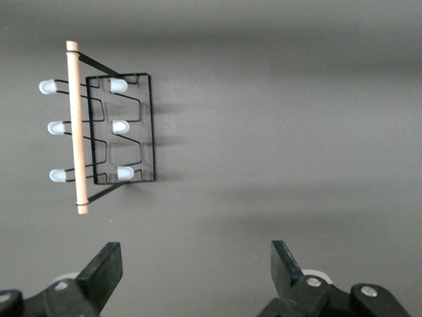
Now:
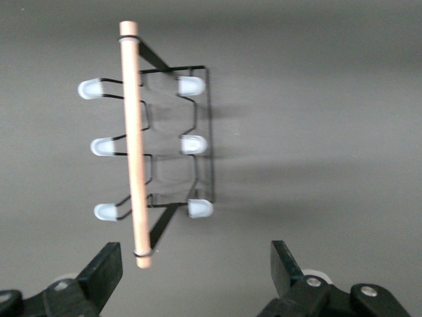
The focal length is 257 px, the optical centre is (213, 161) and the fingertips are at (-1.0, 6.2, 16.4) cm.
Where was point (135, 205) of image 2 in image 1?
[76, 167]
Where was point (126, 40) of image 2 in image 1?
[70, 54]
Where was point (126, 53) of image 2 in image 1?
[70, 62]
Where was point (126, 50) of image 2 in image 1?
[69, 60]
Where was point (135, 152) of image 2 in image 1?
[76, 130]
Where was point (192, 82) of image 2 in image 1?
[120, 83]
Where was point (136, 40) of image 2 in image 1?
[77, 54]
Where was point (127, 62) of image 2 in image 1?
[70, 68]
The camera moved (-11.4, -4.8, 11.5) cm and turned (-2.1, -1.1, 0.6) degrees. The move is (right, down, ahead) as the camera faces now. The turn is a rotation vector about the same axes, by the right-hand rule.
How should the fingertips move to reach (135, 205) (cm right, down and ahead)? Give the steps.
Same point in image 1: (76, 167)
Lens distortion: small
With the camera's turn undone = (76, 167) rotated by (2.1, 1.1, -0.6) degrees = (82, 159)
Disparity in x = 82 - 135 = -53 px
Pixels from centre = 82 - 213 = -131 px
Depth = (focal length · move right - pixels from centre · move ahead) / disparity = (257 · (-11.4) - (-131) · 11.5) / (-53) = (-2929.8 - (-1506.5)) / (-53) = -1423.3 / (-53) = 26.9 cm
Right of the camera = (x - centre x) · depth / focal length = (135 - 213) · 26.9 / 257 = -8.2 cm
Down from the camera = (y - centre y) · depth / focal length = (205 - 161) · 26.9 / 257 = 4.6 cm
Offset = (right, down, depth) - fingertips = (-8.2, 4.6, 26.9) - (-1.0, 6.2, 16.4) = (-7.2, -1.6, 10.5) cm
Would the fingertips close on that exact spot? no
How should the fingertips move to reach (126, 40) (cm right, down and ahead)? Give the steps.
Same point in image 1: (70, 54)
Lens distortion: small
With the camera's turn undone = (70, 54) rotated by (2.1, 1.1, -0.6) degrees = (73, 45)
Disparity in x = 73 - 126 = -53 px
Pixels from centre = 73 - 213 = -140 px
Depth = (focal length · move right - pixels from centre · move ahead) / disparity = (257 · (-11.4) - (-140) · 11.5) / (-53) = (-2929.8 - (-1610)) / (-53) = -1319.8 / (-53) = 24.9 cm
Right of the camera = (x - centre x) · depth / focal length = (126 - 213) · 24.9 / 257 = -8.4 cm
Down from the camera = (y - centre y) · depth / focal length = (40 - 161) · 24.9 / 257 = -11.7 cm
Offset = (right, down, depth) - fingertips = (-8.4, -11.7, 24.9) - (-1.0, 6.2, 16.4) = (-7.4, -17.9, 8.5) cm
Would the fingertips close on that exact spot? no
